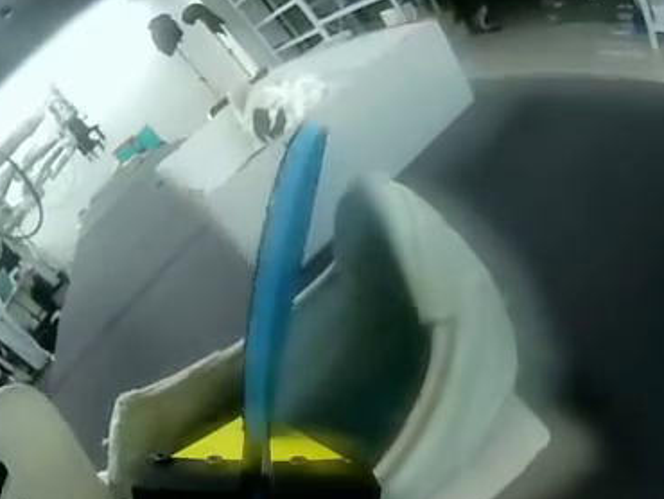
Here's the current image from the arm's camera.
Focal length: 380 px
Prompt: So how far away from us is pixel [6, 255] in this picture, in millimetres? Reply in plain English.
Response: The range from the camera to pixel [6, 255] is 2629 mm.

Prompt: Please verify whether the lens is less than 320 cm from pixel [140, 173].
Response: yes

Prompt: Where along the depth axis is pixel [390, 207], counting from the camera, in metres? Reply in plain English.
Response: Pixel [390, 207] lies at roughly 0.109 m from the camera.

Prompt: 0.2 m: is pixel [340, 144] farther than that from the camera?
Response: yes

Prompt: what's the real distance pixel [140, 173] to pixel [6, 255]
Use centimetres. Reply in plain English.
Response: In the real scene, pixel [140, 173] and pixel [6, 255] are separated by 241.9 cm, point to point.

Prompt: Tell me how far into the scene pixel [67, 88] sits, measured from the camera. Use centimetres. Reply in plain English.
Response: Seen from the camera, pixel [67, 88] lies at a depth of 314.4 cm.

